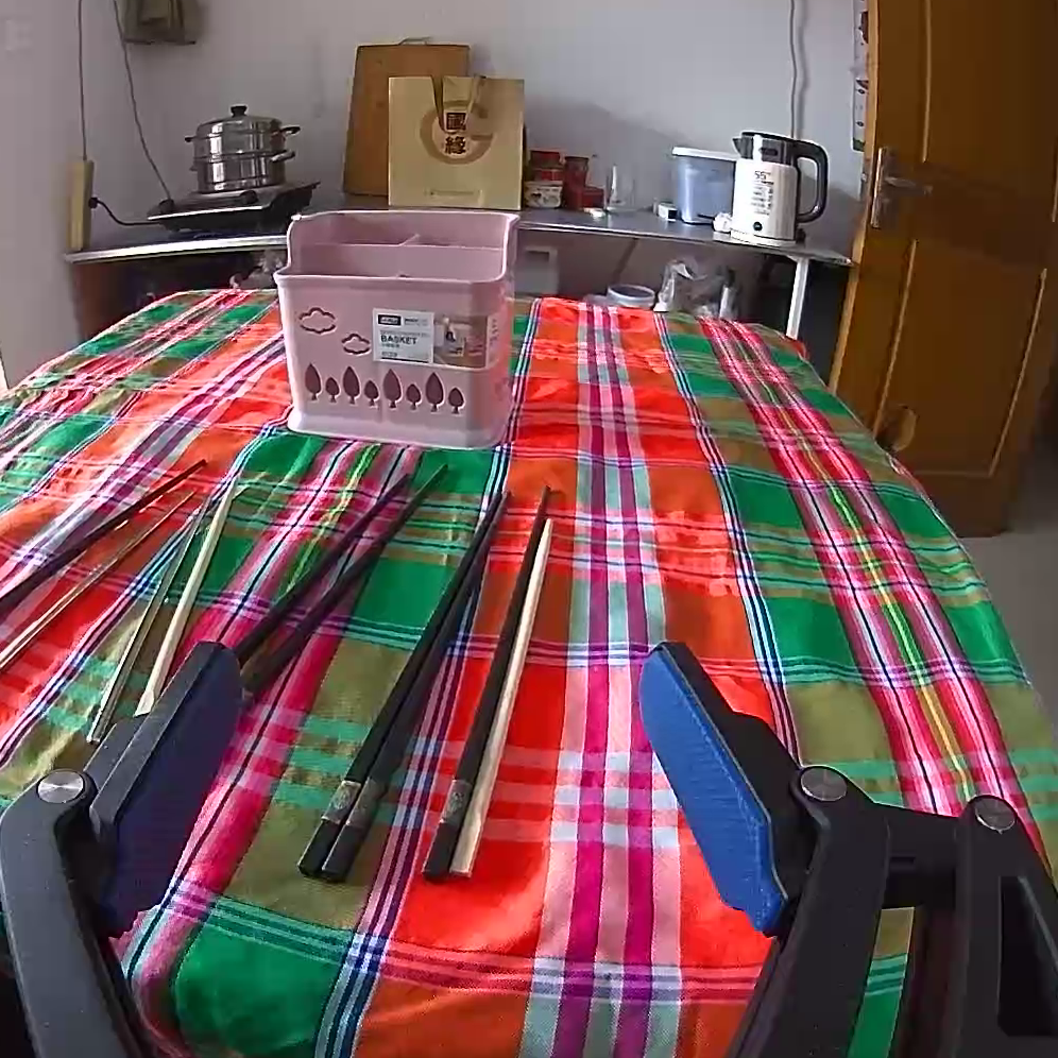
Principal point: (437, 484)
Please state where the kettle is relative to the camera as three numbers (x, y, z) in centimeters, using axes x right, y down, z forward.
(68.4, -56.4, 113.7)
